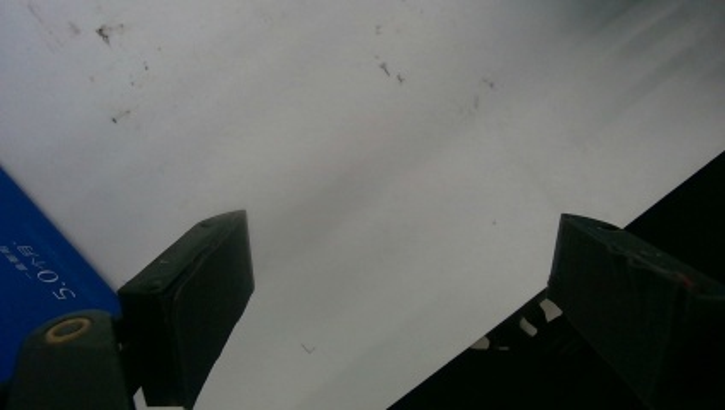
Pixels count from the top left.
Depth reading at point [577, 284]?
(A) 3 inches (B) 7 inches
(A) 3 inches
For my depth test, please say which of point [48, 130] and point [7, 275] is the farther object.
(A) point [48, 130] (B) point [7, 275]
(A) point [48, 130]
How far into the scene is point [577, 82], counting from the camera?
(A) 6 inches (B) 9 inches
(B) 9 inches
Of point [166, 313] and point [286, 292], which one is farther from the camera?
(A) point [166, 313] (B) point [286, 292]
(B) point [286, 292]
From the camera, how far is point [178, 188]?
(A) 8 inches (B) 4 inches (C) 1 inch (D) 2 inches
(A) 8 inches
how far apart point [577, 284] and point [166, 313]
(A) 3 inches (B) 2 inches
(A) 3 inches
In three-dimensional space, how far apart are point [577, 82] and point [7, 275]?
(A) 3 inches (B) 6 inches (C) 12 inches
(C) 12 inches
